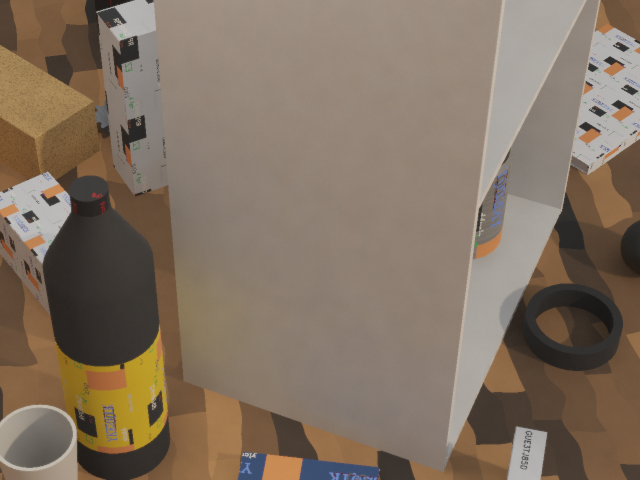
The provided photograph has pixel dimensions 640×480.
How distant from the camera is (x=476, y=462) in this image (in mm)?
1287

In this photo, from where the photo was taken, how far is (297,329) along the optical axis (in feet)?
4.04

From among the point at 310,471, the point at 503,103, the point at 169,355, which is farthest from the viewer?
the point at 169,355

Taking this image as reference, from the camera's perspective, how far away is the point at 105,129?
1597 mm

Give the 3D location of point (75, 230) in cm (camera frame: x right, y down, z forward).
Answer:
(-18.8, -0.7, 109.2)

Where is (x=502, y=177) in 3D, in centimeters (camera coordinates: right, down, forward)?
(17.9, -6.1, 139.2)

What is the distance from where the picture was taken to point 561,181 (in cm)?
149.5

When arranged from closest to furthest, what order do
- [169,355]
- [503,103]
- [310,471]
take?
1. [503,103]
2. [310,471]
3. [169,355]

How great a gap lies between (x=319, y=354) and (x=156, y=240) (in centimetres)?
31.6

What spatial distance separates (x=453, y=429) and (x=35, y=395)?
0.39m

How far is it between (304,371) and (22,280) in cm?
34.4

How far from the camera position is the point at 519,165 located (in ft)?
4.93

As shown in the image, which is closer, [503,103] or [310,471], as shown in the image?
[503,103]

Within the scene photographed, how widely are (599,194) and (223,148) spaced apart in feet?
1.88

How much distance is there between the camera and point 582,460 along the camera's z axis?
1291 millimetres

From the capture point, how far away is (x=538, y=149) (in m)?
1.48

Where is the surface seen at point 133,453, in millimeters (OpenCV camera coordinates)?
(-163, 187, 1245)

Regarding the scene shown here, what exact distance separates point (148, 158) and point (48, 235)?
0.562 ft

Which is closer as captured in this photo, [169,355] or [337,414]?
[337,414]

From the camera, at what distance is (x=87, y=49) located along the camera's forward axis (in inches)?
67.85

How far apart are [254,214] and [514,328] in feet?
1.20

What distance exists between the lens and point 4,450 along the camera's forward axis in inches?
46.38
